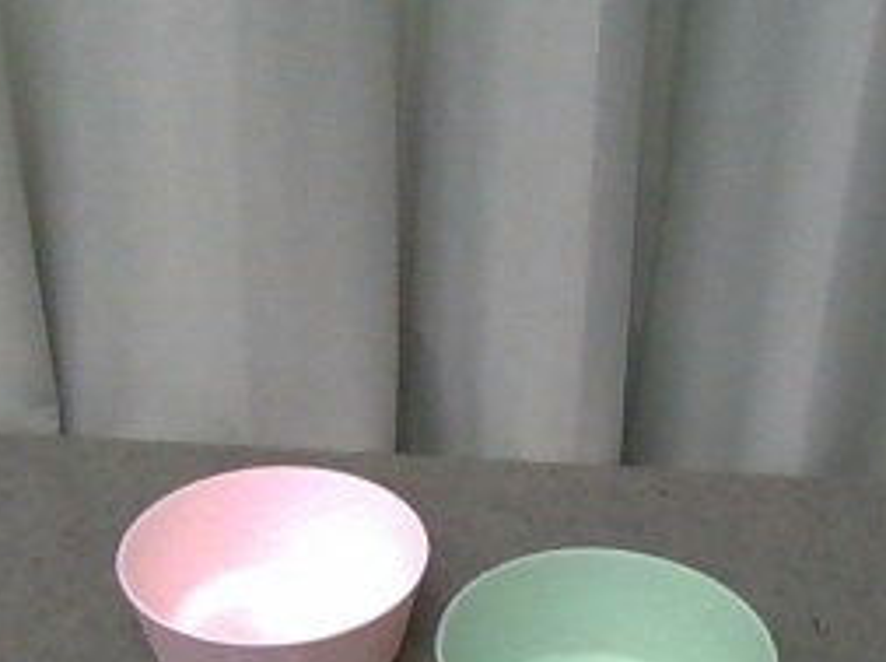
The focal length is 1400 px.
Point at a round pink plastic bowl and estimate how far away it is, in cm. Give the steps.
Position in the image: (267, 583)
Edge pixels: (127, 591), (414, 591)
Size in pixels = 414 - 127 = 287 px
True size ≈ 11.1 cm
Distance from the camera = focal length × true size / size in pixels = 1400 × 11.1 / 287 = 54.1 cm
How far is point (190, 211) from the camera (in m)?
0.645
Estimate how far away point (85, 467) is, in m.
0.677
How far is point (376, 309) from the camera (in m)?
0.672
